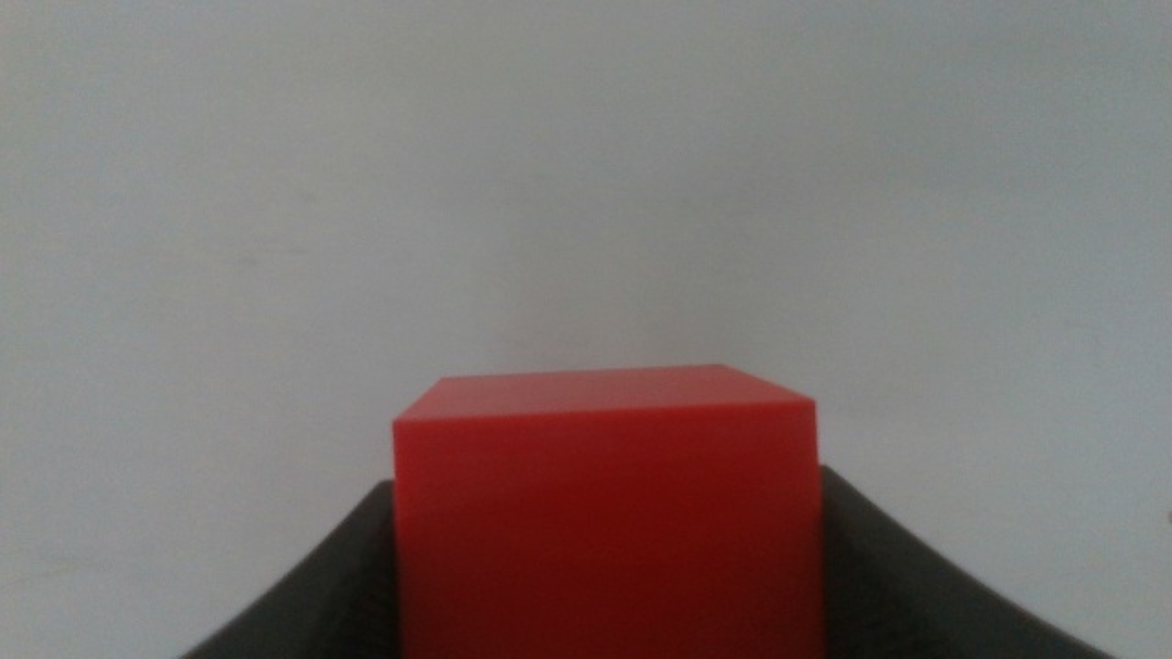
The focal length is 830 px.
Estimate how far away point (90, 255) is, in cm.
18.6
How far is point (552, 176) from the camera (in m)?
0.194
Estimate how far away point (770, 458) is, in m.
0.105
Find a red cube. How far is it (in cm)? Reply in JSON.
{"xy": [608, 495], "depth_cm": 10.2}
